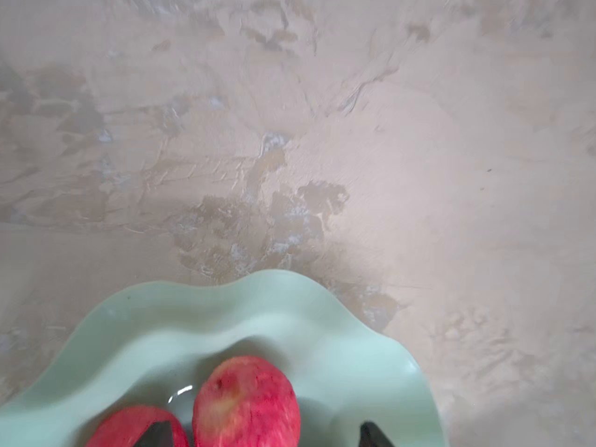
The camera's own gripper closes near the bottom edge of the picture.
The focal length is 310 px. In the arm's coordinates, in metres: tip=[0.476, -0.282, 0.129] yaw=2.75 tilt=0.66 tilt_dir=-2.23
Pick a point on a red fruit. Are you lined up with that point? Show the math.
Red fruit: pixel (246, 423)
Spot straight below the gripper: (236, 399)
Gap right in the image: about 0.005 m
Gap up in the image: about -0.009 m
Image right, in the arm's axes = (cos(yaw), sin(yaw)) = (cos(2.75), sin(2.75)) = (-0.924, 0.382)
Image up, in the arm's axes = (-sin(yaw), cos(yaw)) = (-0.382, -0.924)
Move = gap right * image right + gap up * image up = 0.005 * (-0.924, 0.382) + (-0.009) * (-0.382, -0.924) = (-0.001, 0.010) m
New position = tip + move = (0.476, -0.282) + (-0.001, 0.010) = (0.475, -0.272) m
Distance to move = sqrt((-0.001)^2 + 0.010^2) = 0.010 m
Lined up (within 0.02 m)? 0.010 < 0.02, so yes
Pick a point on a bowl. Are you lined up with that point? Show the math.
Bowl: pixel (361, 350)
Spot straight below the gripper: (236, 399)
Gap right in the image: about 0.063 m
Gap up in the image: about 0.021 m
Image right, in the arm's axes = (cos(yaw), sin(yaw)) = (cos(2.75), sin(2.75)) = (-0.924, 0.382)
Image up, in the arm's axes = (-sin(yaw), cos(yaw)) = (-0.382, -0.924)
Move = gap right * image right + gap up * image up = 0.063 * (-0.924, 0.382) + 0.021 * (-0.382, -0.924) = (-0.066, 0.005) m
New position = tip + move = (0.476, -0.282) + (-0.066, 0.005) = (0.410, -0.277) m
Distance to move = sqrt((-0.066)^2 + 0.005^2) = 0.066 m
Lined up (within 0.02 m)? 0.066 >= 0.02, so no
